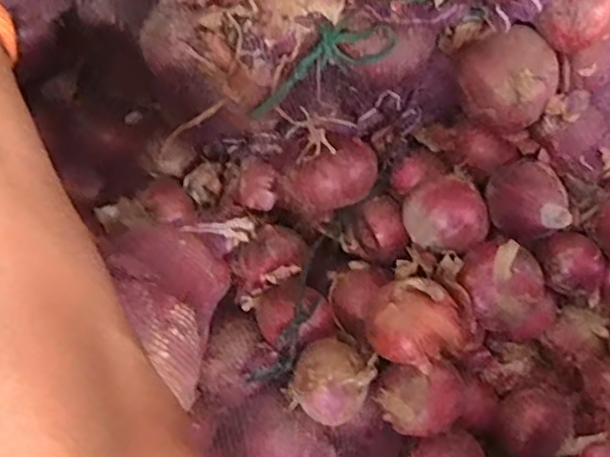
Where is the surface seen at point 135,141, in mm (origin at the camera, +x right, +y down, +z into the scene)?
(-196, -100, 707)

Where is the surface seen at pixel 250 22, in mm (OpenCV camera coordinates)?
(-48, -180, 535)

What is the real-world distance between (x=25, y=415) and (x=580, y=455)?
0.573m

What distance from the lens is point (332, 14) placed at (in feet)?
1.731

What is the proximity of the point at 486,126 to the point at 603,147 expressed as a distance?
13.2cm

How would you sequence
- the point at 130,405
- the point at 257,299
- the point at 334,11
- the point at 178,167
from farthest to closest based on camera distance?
the point at 178,167 → the point at 257,299 → the point at 334,11 → the point at 130,405

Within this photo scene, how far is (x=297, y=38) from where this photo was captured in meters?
0.547

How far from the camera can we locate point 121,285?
0.345 meters

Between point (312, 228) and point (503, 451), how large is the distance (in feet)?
1.031

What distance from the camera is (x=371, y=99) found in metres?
0.598

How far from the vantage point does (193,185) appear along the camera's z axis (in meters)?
0.722

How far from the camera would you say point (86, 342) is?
0.200 meters

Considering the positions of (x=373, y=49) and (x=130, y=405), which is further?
(x=373, y=49)

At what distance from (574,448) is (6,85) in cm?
59.3

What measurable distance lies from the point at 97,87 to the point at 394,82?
0.374 metres

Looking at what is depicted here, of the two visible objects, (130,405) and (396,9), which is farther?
(396,9)

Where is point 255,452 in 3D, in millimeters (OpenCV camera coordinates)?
(-48, 218, 595)

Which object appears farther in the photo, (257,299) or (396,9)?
(257,299)

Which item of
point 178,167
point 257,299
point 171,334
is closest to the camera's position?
point 171,334

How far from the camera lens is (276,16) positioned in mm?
528

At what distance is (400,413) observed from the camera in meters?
0.590

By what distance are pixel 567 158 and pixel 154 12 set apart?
431 millimetres

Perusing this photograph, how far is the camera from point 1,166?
22.1 centimetres
